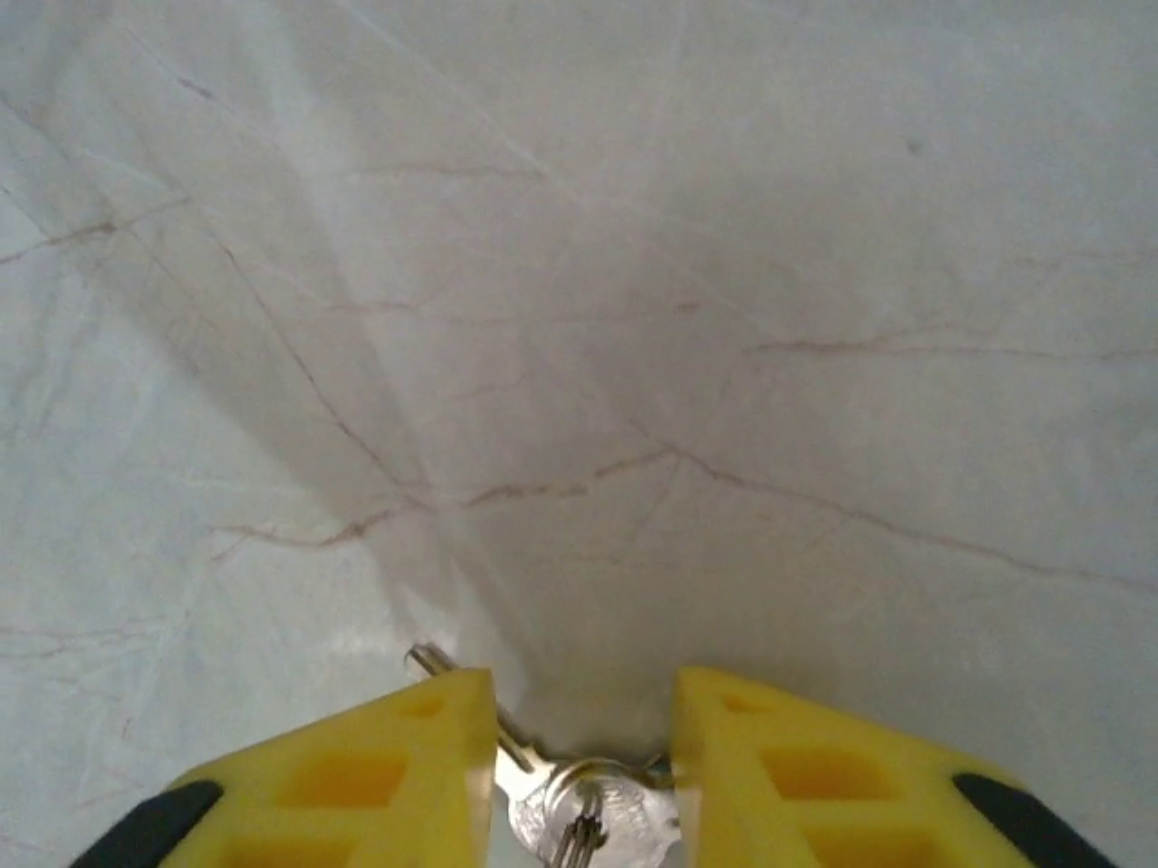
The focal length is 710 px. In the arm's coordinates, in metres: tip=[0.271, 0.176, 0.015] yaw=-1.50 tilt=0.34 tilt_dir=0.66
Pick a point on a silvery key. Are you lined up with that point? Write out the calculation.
Silvery key: at (588, 818)
Where the gripper would land: (588, 685)
Offset right in the image: about 0.000 m
Offset up in the image: about -0.019 m
Image right, in the arm's axes = (cos(yaw), sin(yaw)) = (cos(-1.50), sin(-1.50)) = (0.071, -0.997)
Image up, in the arm's axes = (-sin(yaw), cos(yaw)) = (0.997, 0.071)
Move = offset right * image right + offset up * image up = 0.000 * (0.071, -0.997) + (-0.019) * (0.997, 0.071) = (-0.019, -0.001) m
Goal = tip + move = (0.271, 0.176) + (-0.019, -0.001) = (0.252, 0.175) m
Distance to move = sqrt((-0.019)^2 + (-0.001)^2) = 0.019 m
Lined up (within 0.02 m)? 0.019 < 0.02, so yes
